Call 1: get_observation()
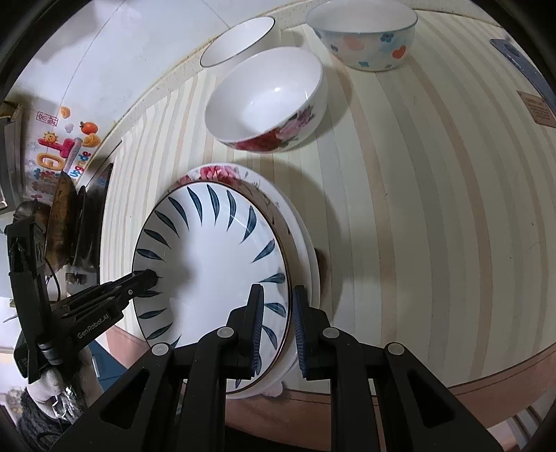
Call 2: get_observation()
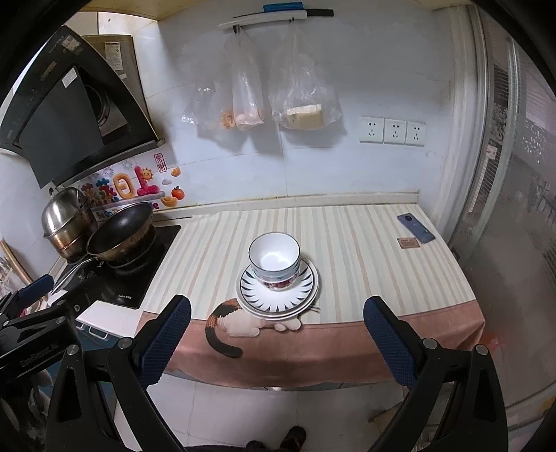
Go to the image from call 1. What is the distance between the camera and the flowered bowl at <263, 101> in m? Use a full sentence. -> From the lens, the flowered bowl at <263, 101> is about 0.201 m away.
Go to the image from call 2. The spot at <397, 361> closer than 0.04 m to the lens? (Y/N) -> N.
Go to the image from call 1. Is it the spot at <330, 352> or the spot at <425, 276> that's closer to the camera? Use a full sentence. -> Weighing the spot at <330, 352> against the spot at <425, 276> for camera distance, the nearer is the spot at <330, 352>.
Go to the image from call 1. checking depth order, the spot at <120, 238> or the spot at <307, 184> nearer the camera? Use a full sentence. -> Of the spot at <307, 184> and the spot at <120, 238>, the one nearer the lens is the spot at <307, 184>.
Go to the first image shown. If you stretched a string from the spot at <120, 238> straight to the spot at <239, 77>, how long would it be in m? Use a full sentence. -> A string stretched from the spot at <120, 238> to the spot at <239, 77> would measure 0.347 m.
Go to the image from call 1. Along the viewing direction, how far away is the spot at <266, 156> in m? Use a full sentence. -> The camera's distance to the spot at <266, 156> comes out to 0.200 m.
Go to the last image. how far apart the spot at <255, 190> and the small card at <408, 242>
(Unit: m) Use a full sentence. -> The segment joining the spot at <255, 190> and the small card at <408, 242> has a length of 0.577 m.
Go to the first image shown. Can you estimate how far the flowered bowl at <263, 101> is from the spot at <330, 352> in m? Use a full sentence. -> The estimated distance from the flowered bowl at <263, 101> to the spot at <330, 352> is 0.235 m.
